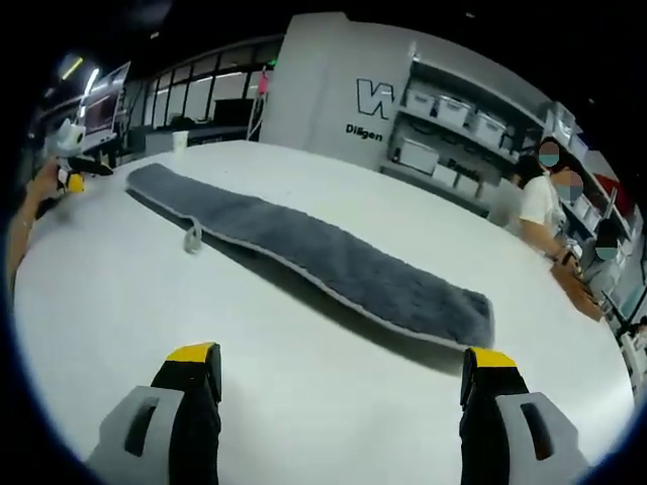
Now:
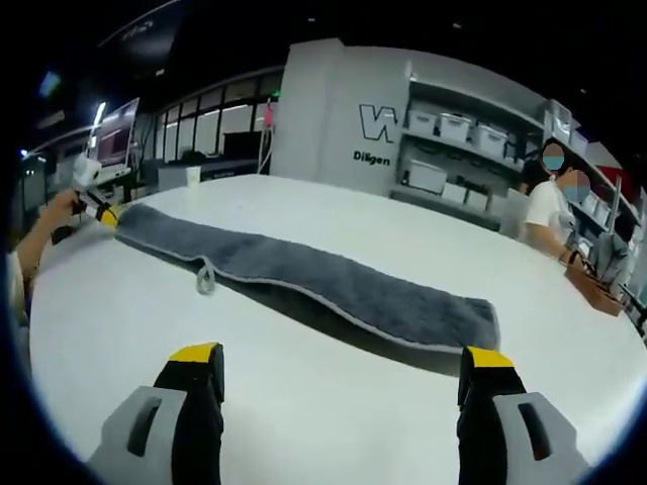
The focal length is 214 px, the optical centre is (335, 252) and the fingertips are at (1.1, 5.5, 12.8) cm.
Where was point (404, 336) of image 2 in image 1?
[393, 320]
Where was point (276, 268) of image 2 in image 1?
[266, 233]
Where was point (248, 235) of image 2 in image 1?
[245, 197]
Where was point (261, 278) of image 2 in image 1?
[247, 242]
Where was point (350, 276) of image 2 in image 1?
[343, 249]
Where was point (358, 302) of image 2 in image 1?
[347, 279]
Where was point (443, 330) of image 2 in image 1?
[436, 320]
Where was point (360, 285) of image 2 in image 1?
[352, 260]
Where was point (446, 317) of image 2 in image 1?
[442, 307]
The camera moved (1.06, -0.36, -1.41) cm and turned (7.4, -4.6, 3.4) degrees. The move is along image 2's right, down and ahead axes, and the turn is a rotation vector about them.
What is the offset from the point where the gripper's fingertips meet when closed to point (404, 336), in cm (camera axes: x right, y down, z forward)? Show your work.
Same point in image 1: (393, 320)
Lens distortion: too large to triangulate
Depth by eye ~ 18.1 cm
Right of the camera ~ 6.4 cm
Down from the camera ~ 7.9 cm
Offset = (right, down, depth) - fingertips = (6.4, 7.9, 18.1) - (1.1, 5.5, 12.8) = (5.3, 2.4, 5.3) cm
Between the fingers? no
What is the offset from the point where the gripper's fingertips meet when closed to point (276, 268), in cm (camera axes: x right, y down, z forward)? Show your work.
Same point in image 1: (266, 233)
Lens distortion: small
Without the rotation = (266, 233) rotated by (-7.4, 4.6, -3.4) degrees = (284, 264)
Disparity in x = 284 - 276 = 8 px, too small to triangulate
Depth by eye ~ 26.1 cm
Right of the camera ~ -7.4 cm
Down from the camera ~ 2.0 cm
Offset = (right, down, depth) - fingertips = (-7.4, 2.0, 26.1) - (1.1, 5.5, 12.8) = (-8.5, -3.5, 13.3) cm
Between the fingers? no
